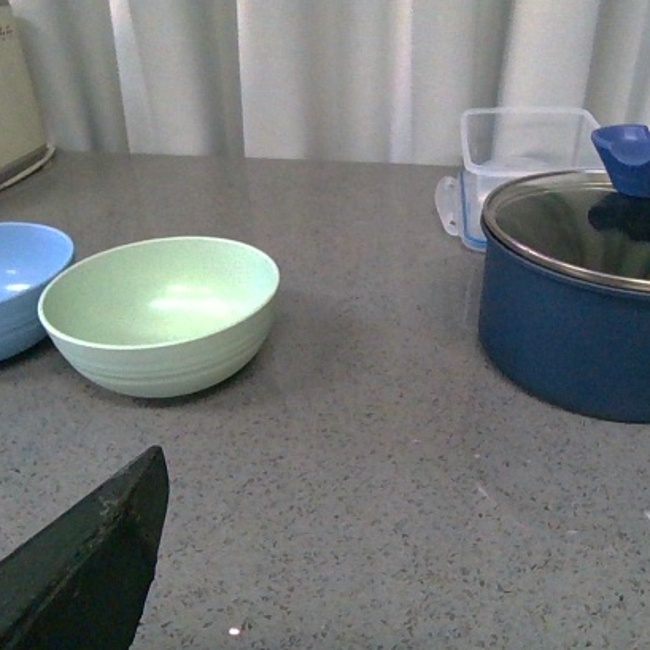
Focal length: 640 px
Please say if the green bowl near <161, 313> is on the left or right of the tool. left
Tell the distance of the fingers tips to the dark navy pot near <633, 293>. 23.7cm
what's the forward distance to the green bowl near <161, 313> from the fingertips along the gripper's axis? 29.4cm
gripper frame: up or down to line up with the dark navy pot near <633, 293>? down
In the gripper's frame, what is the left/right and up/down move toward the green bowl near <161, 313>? left: 14.5cm, then down: 13.8cm
